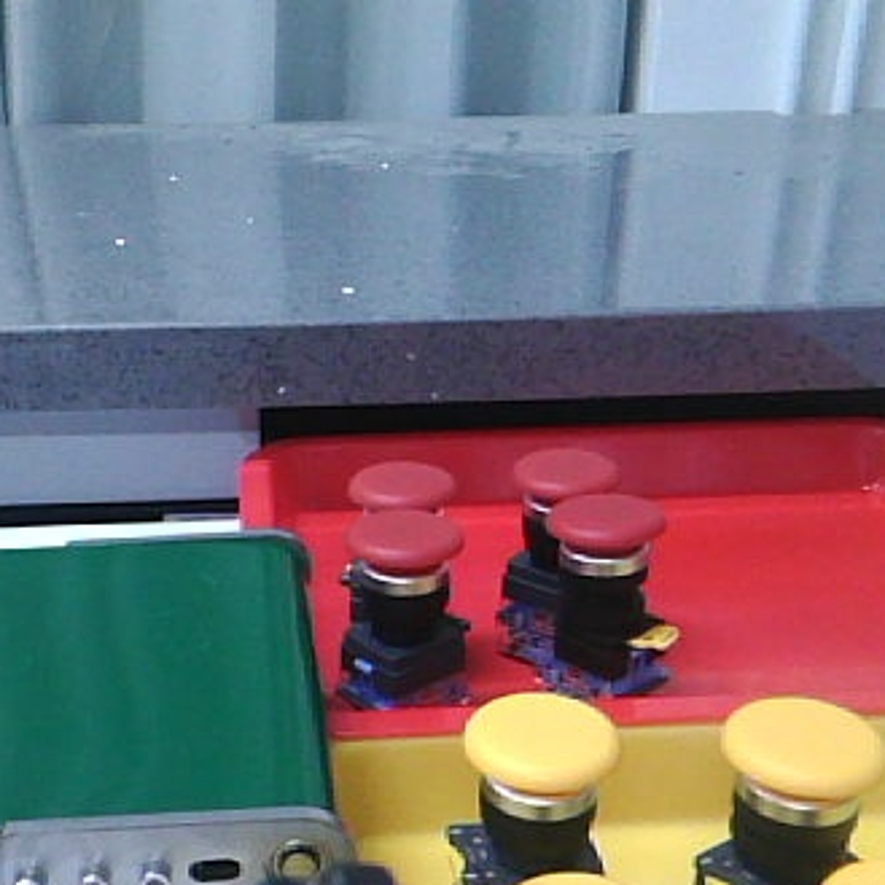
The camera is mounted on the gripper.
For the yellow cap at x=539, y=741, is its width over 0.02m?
Yes.
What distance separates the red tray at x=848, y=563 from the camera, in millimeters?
565mm.
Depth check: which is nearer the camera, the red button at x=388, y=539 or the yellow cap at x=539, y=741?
The yellow cap.
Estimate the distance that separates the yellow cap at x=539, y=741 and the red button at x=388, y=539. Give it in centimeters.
11.7cm.
